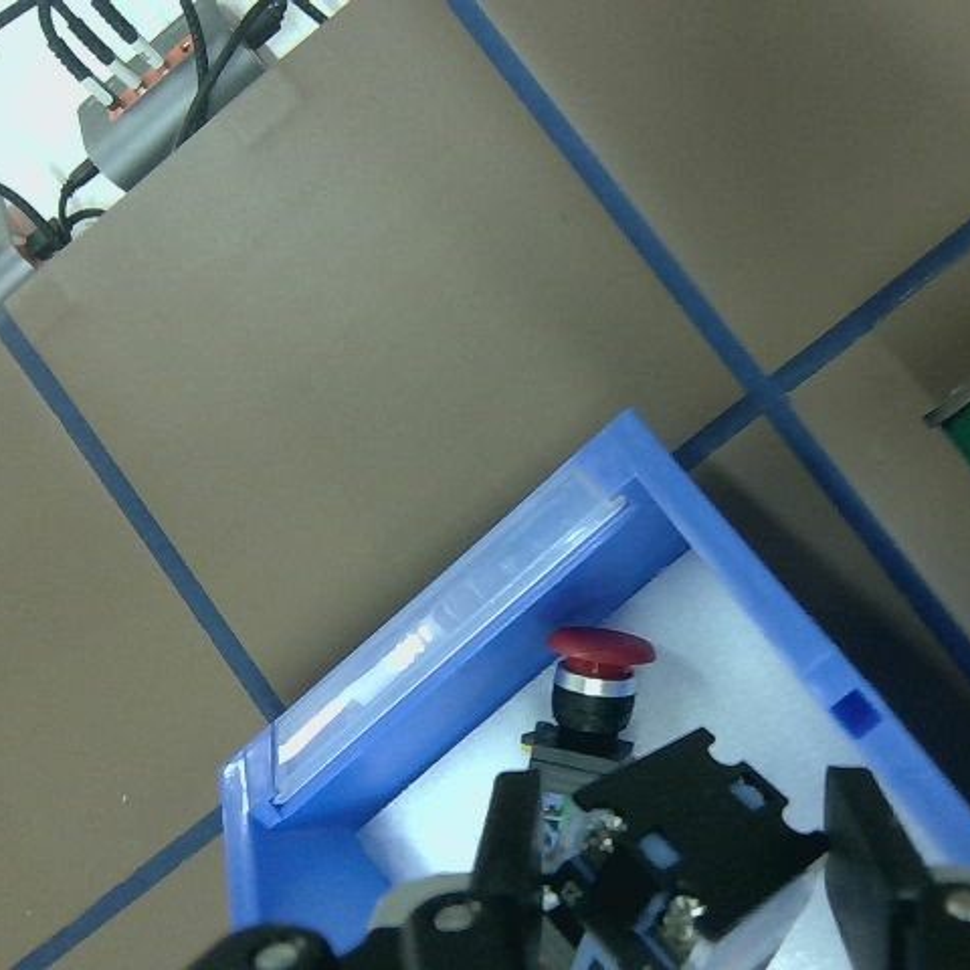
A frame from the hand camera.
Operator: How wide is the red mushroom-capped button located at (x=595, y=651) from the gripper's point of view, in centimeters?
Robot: 1.7 cm or so.
